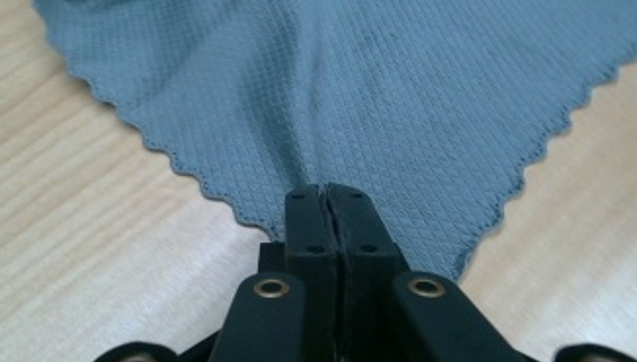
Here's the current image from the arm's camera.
Estimate the distance from the camera to point (553,267). [centimeters] No need to be exact. Number only.
Answer:
11
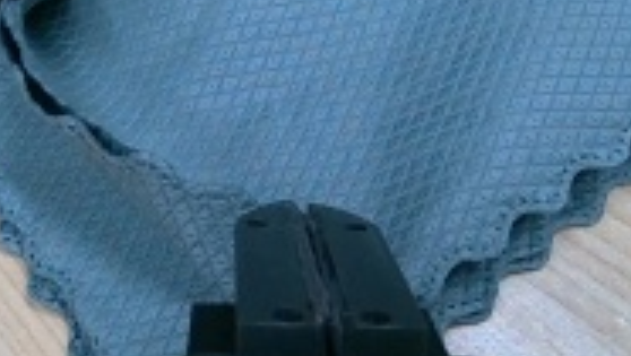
Estimate the distance from the camera to point (8,225). [centimeters] No need to be exact. Number only.
Answer:
12
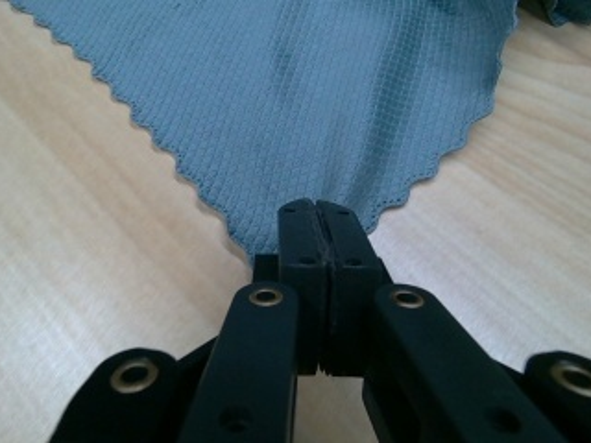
Estimate the distance from the camera to point (542,266). [centimeters] No need to be exact. Number only.
Answer:
12
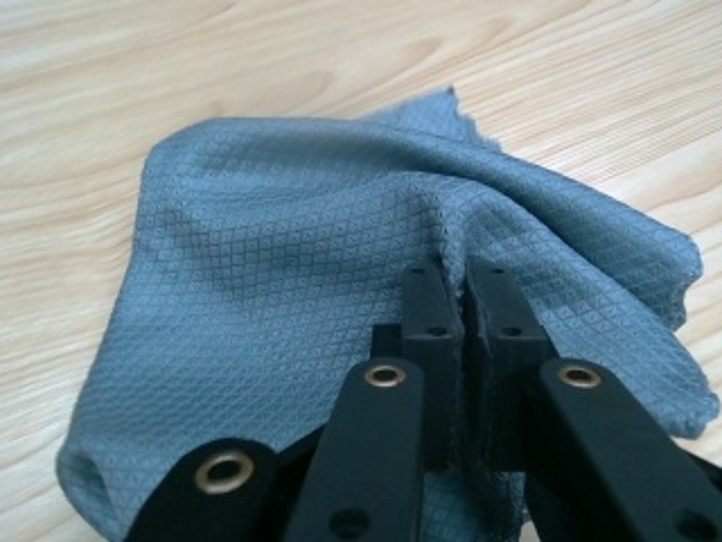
Estimate the distance from the camera to point (355,500). [centimeters] No need to be exact. Number only.
Answer:
5
